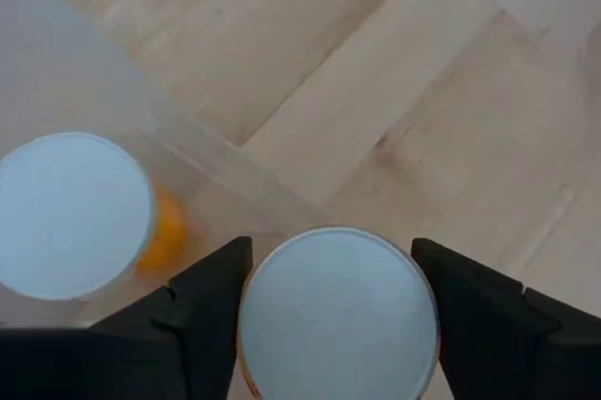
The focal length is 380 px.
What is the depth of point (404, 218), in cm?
19.6
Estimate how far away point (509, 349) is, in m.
0.06
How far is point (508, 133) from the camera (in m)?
0.21
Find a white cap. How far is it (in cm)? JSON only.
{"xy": [339, 321], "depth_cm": 8.0}
